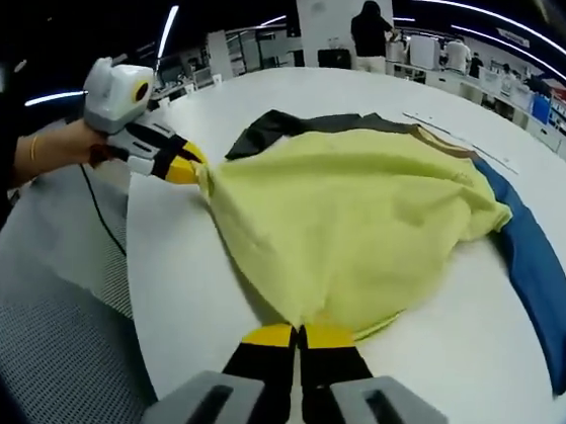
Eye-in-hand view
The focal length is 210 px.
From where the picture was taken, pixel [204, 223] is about 22.6 centimetres away.
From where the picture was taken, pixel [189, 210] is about 24.8 centimetres away.
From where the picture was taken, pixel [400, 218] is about 16.7 centimetres away.
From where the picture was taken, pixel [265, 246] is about 15.9 centimetres away.
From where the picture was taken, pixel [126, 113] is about 16.6 centimetres away.
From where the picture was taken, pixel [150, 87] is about 17.9 centimetres away.
